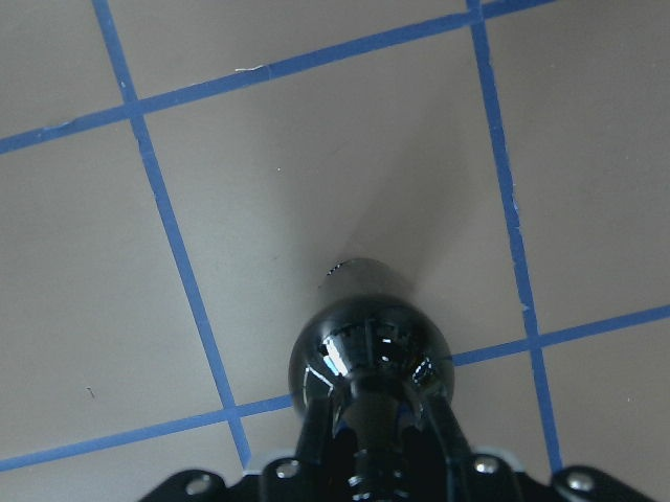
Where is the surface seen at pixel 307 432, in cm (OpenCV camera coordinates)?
(-0.9, 5.0, 13.3)

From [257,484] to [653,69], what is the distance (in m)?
0.363

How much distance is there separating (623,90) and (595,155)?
4.6 centimetres

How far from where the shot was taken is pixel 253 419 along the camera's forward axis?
0.384m

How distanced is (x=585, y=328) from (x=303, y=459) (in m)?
0.315

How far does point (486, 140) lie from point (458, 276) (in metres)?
0.099

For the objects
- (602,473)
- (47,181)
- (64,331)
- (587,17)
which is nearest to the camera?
(602,473)

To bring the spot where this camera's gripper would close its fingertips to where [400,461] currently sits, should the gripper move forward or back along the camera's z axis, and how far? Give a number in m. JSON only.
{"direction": "back", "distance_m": 0.029}

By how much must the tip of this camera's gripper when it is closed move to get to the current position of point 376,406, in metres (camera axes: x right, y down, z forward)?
(0.001, -0.006, 0.002)

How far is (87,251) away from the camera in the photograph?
0.357 m

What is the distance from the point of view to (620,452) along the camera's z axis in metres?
0.388

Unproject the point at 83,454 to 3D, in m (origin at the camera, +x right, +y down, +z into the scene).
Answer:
(-0.208, 0.166, 0.392)

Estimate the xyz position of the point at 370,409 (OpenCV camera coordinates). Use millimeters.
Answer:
(10, 53, 161)

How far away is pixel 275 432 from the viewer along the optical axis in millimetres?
386

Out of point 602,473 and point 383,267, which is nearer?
point 602,473

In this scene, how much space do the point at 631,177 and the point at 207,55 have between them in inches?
12.10

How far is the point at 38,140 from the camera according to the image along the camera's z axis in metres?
0.341

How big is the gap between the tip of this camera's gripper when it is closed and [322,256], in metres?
0.205

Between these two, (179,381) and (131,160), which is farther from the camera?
(179,381)

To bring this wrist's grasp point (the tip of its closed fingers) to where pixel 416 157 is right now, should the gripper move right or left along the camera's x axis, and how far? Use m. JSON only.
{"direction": "right", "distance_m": 0.042}

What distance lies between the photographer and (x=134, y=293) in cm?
36.3

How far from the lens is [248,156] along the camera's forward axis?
342mm

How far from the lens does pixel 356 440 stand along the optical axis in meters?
0.144

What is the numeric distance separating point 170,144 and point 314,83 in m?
0.110

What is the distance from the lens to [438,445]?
0.434ft

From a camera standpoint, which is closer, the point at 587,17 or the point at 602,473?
the point at 602,473

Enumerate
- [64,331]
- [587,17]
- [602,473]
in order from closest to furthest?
1. [602,473]
2. [587,17]
3. [64,331]
